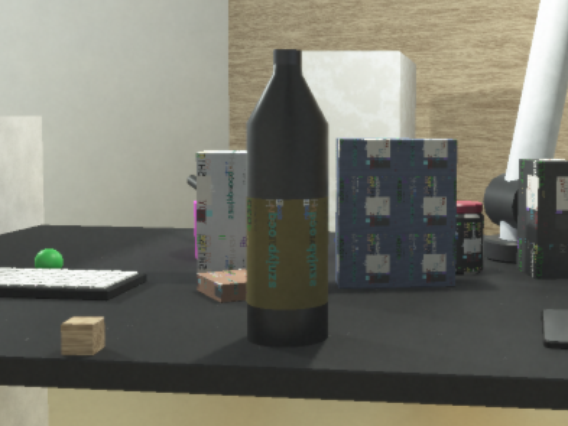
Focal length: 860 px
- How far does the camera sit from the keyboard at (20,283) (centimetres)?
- approximately 119.8 cm
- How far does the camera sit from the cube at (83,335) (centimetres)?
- approximately 89.9 cm
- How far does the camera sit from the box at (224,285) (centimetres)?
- approximately 113.4 cm
